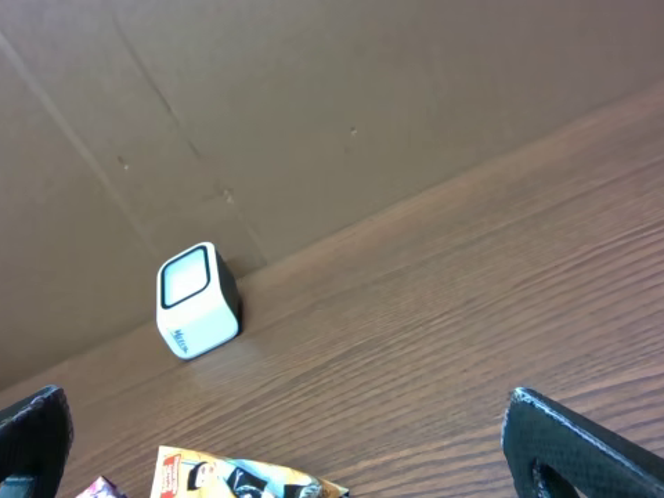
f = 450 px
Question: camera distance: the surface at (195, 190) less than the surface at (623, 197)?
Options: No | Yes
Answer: No

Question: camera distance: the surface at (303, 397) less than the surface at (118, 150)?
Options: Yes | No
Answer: Yes

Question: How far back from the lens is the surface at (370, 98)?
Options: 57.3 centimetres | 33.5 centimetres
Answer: 57.3 centimetres

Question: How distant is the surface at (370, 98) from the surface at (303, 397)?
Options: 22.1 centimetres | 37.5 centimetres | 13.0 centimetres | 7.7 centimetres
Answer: 37.5 centimetres

